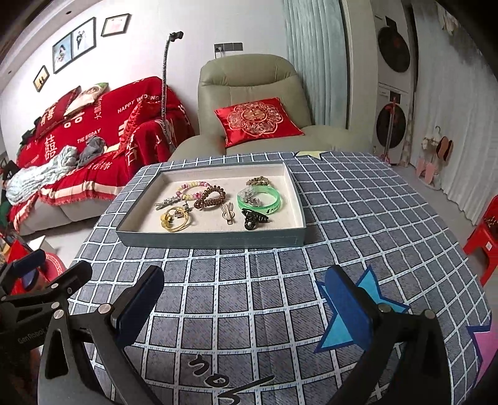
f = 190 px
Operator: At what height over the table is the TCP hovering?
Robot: 9.2 centimetres.
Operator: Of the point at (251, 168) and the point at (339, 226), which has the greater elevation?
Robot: The point at (251, 168).
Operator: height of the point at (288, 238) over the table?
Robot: 1.8 centimetres.
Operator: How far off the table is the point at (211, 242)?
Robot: 1.6 centimetres.
